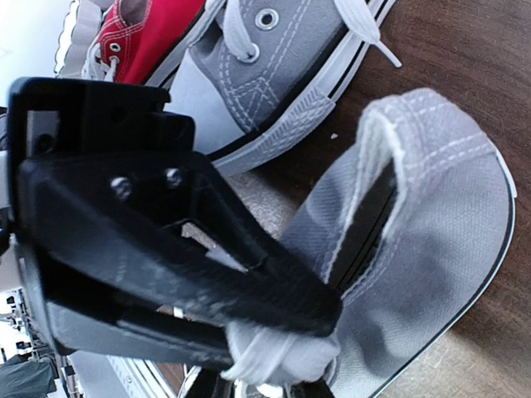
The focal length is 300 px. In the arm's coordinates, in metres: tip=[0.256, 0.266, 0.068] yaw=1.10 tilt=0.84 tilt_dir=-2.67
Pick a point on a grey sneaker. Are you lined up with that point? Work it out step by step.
Grey sneaker: at (271, 61)
Going straight down, the gripper lands at: (337, 308)
Error right in the picture ≈ -0.001 m
Error up in the picture ≈ 0.106 m
Picture right, in the arm's axes = (cos(yaw), sin(yaw)) = (cos(1.10), sin(1.10)) = (0.454, 0.891)
Picture up, in the arm's axes = (-sin(yaw), cos(yaw)) = (-0.891, 0.454)
Move = error right * picture right + error up * picture up = -0.001 * (0.454, 0.891) + 0.106 * (-0.891, 0.454) = (-0.095, 0.047) m
New position = tip + move = (0.256, 0.266) + (-0.095, 0.047) = (0.161, 0.313) m
Length of the move = sqrt((-0.095)^2 + 0.047^2) = 0.106 m
Lined up (within 0.02 m)? 0.106 >= 0.02, so no
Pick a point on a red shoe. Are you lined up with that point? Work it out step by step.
Red shoe: at (138, 47)
Going straight down, the gripper lands at: (337, 308)
Error right in the picture ≈ -0.125 m
Error up in the picture ≈ 0.169 m
Picture right, in the arm's axes = (cos(yaw), sin(yaw)) = (cos(1.10), sin(1.10)) = (0.454, 0.891)
Picture up, in the arm's axes = (-sin(yaw), cos(yaw)) = (-0.891, 0.454)
Move = error right * picture right + error up * picture up = -0.125 * (0.454, 0.891) + 0.169 * (-0.891, 0.454) = (-0.207, -0.035) m
New position = tip + move = (0.256, 0.266) + (-0.207, -0.035) = (0.049, 0.231) m
Length of the move = sqrt((-0.207)^2 + (-0.035)^2) = 0.210 m
Lined up (within 0.02 m)? 0.210 >= 0.02, so no
